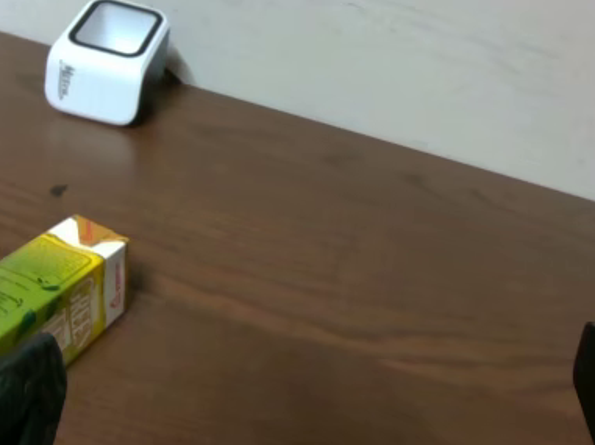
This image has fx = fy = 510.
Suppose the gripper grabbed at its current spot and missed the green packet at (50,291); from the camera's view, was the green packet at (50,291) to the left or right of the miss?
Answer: left
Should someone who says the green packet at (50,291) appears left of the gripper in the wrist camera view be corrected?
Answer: no
